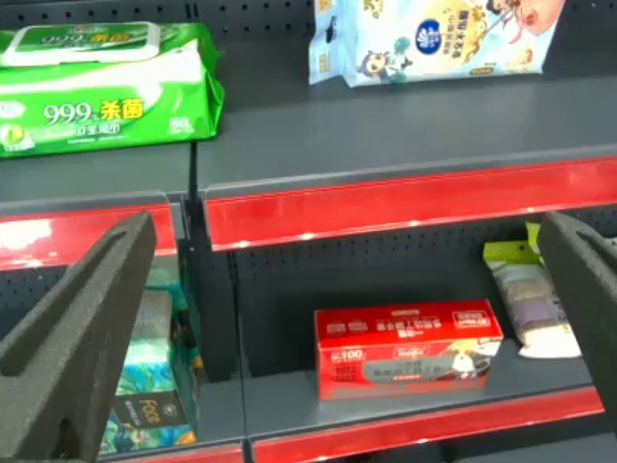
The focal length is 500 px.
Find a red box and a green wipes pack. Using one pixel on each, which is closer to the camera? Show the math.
Red box: at (408, 347), depth ≈ 63.5 cm
Green wipes pack: at (84, 87), depth ≈ 38.7 cm
Depths: 38.7 < 63.5
Closer: green wipes pack
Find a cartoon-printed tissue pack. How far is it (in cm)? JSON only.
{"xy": [436, 23], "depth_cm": 46.3}
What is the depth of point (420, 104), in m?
0.473
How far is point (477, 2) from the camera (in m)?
0.457
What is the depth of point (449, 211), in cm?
40.5
